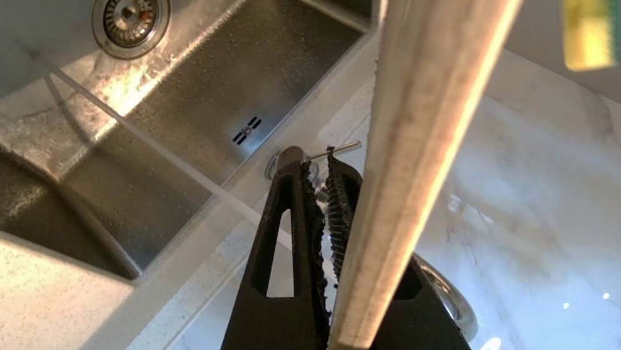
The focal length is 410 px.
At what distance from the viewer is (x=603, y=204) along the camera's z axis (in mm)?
681

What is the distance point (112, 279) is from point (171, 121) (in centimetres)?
25.0

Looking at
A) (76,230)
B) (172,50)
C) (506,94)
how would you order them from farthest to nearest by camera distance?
(506,94) > (172,50) > (76,230)

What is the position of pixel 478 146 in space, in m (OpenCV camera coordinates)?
(0.288, -0.048, 0.728)

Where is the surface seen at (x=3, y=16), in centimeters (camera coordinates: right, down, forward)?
(-31.3, -16.2, 39.7)

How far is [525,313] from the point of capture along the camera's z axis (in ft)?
1.967

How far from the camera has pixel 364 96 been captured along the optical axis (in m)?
0.735

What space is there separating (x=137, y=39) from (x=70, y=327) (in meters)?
0.378

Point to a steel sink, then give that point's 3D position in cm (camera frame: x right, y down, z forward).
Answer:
(229,86), at (-12.5, -13.4, 61.9)

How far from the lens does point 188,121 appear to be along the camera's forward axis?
0.595m

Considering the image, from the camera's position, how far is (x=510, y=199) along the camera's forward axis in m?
0.685

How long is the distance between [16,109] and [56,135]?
6.8 cm

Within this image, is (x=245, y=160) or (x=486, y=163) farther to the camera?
(x=486, y=163)

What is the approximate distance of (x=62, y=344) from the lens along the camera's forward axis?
1.406 feet

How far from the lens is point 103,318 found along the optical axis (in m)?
0.470

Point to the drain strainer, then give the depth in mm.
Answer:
(131, 12), 525 mm

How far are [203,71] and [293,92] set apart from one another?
0.145 m

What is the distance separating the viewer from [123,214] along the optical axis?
1.774 ft

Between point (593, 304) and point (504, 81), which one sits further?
point (504, 81)
